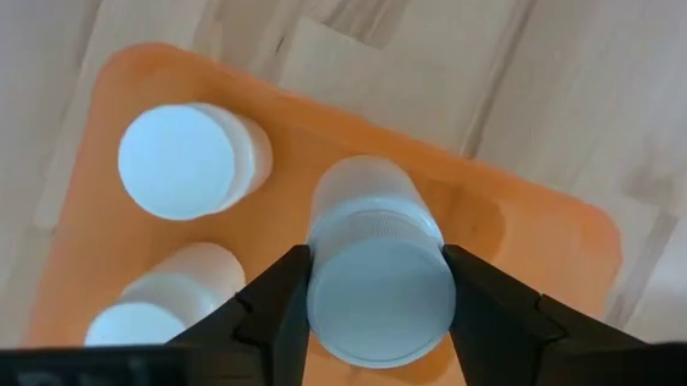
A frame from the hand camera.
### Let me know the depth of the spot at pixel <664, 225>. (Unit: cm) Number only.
21

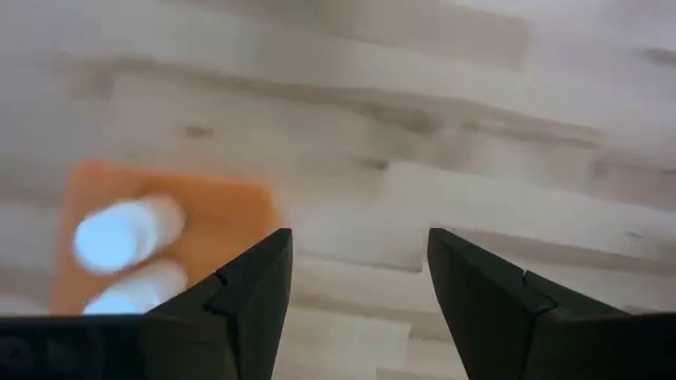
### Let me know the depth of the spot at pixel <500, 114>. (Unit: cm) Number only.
28

